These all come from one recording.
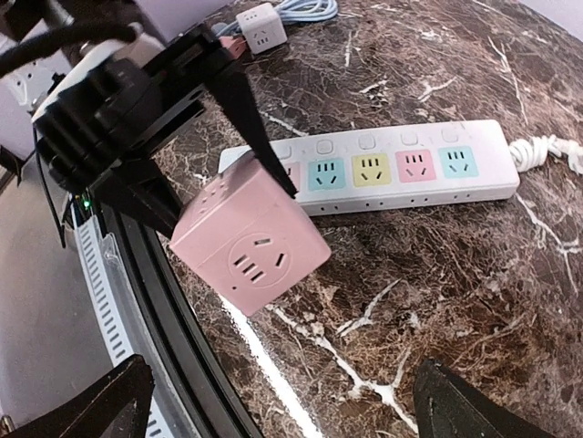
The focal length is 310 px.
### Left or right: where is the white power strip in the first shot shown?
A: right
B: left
A: right

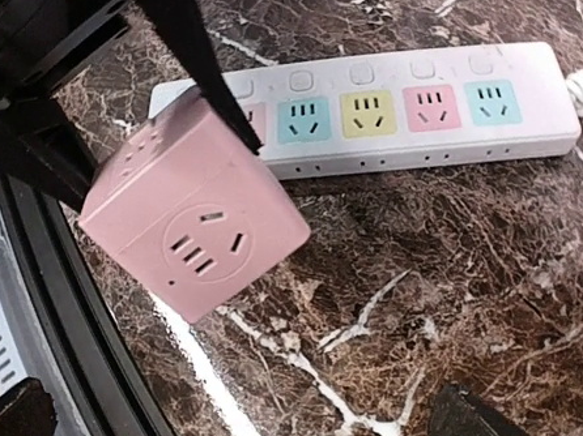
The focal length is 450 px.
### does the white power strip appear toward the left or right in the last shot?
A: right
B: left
A: right

